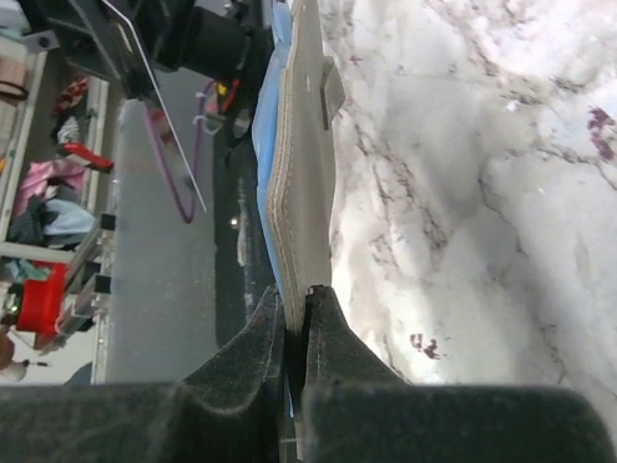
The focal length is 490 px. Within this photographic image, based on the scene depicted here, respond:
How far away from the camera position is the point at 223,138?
0.53 meters

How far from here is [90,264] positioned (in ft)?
3.05

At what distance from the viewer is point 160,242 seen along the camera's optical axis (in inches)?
25.74

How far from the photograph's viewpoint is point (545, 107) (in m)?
0.23

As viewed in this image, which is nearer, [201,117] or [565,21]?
[565,21]

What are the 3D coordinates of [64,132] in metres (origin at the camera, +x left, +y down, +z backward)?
(1.167, -0.474, -2.368)

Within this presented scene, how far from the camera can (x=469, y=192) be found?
0.25 m

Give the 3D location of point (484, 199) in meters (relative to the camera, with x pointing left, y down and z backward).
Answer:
(-0.089, -0.016, -0.245)

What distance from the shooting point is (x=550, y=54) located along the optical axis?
0.753 feet

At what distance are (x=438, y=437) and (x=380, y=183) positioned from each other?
290mm

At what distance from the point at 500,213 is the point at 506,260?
0.02 metres

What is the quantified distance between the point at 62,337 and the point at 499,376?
101.8 centimetres

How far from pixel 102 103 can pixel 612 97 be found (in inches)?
104.06

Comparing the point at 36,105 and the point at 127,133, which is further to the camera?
the point at 36,105

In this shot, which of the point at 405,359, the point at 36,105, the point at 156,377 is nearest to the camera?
the point at 405,359

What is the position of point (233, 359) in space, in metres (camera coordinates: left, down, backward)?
(0.014, 0.024, -0.091)

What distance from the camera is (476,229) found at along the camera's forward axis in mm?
246

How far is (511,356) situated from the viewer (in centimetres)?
21.7

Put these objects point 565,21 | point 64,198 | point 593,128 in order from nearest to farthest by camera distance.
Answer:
point 593,128, point 565,21, point 64,198

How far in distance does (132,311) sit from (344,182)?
0.47m

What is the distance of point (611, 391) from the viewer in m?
0.18

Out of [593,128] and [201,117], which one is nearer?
[593,128]

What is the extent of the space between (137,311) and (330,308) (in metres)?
0.61
